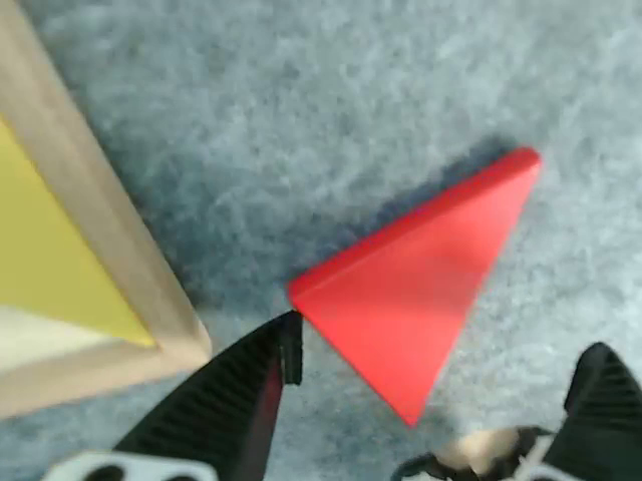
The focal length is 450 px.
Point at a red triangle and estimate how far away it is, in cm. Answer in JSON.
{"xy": [391, 300], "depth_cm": 11.6}
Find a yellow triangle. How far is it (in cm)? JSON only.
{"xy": [52, 276], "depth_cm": 10.1}
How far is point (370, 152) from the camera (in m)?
0.10
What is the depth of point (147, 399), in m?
0.14
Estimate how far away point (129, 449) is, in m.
0.07
